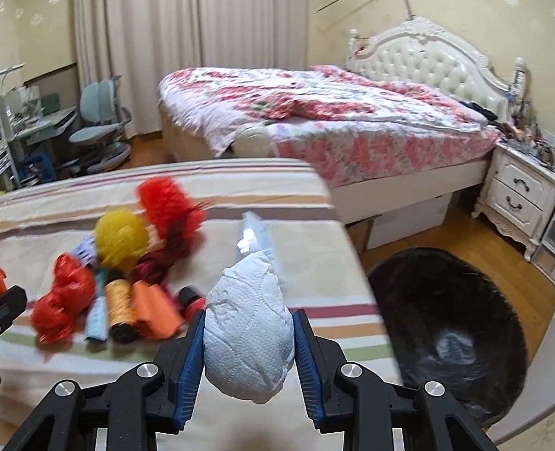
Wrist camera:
**Question:** is the spot at pixel (x=227, y=140) nearer to camera compared to the spot at pixel (x=293, y=397)
Write 1 for yes and 0 for no.
**Answer:** 0

**Question:** Can you estimate how far the spot at pixel (x=457, y=87) is from the spot at pixel (x=293, y=397) (cm)? A rough figure will do.
**Answer:** 238

**Question:** Between the spot at pixel (x=277, y=12) and the spot at pixel (x=457, y=87), what's closest to the camera?
**Answer:** spot at pixel (x=457, y=87)

